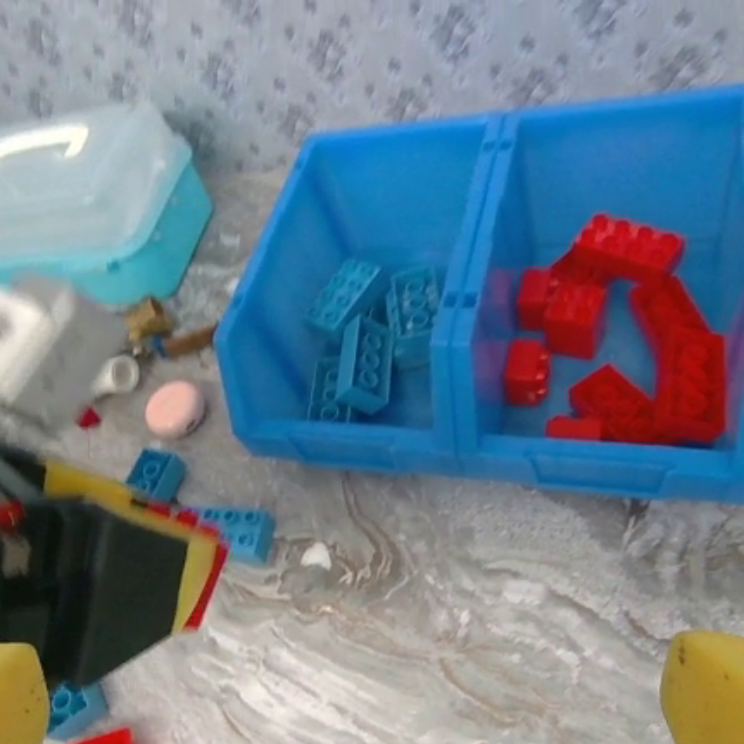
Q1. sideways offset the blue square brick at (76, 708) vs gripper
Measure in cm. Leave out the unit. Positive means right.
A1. -16.7

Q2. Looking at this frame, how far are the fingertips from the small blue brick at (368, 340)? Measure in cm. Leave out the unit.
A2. 40.0

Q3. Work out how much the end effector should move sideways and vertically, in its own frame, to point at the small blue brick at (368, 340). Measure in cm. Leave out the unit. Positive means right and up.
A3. 1.7, -8.6

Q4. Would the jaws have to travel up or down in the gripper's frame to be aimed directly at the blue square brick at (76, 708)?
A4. down

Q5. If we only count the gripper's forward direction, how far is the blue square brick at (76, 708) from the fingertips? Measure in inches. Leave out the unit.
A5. 9.0

